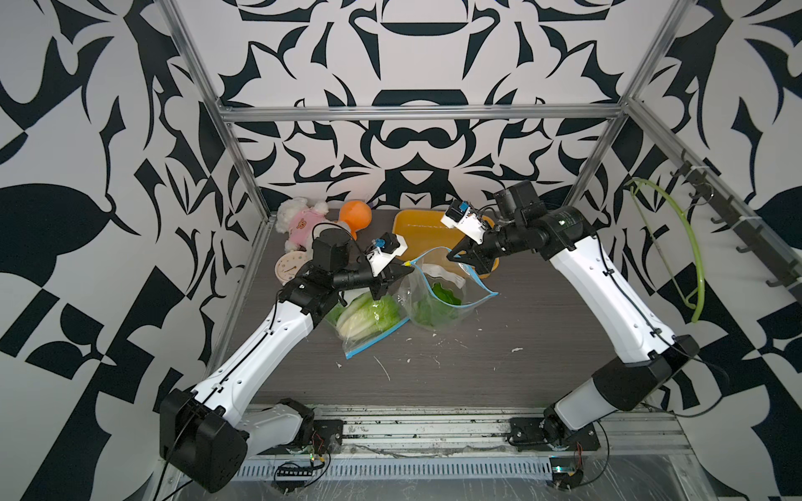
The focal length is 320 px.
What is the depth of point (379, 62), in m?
0.86
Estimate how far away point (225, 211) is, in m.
1.01
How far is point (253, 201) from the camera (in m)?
1.18
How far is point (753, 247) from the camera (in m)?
0.58
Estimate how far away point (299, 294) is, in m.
0.54
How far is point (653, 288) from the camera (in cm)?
85.2
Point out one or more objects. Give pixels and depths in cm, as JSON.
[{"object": "white plush toy pink shirt", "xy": [298, 218], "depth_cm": 108.6}, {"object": "orange plush toy", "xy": [356, 214], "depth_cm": 112.2}, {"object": "green hose loop", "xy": [699, 293], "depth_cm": 67.5}]
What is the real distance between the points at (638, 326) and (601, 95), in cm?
80.3
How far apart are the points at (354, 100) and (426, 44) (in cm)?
25.4
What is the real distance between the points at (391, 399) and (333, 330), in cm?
23.5
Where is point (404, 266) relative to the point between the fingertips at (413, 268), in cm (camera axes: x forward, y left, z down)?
-2.7, 2.0, -0.7
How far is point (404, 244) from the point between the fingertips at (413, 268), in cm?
10.7
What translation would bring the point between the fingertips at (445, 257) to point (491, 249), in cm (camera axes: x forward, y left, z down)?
-9.7, -7.4, -2.0
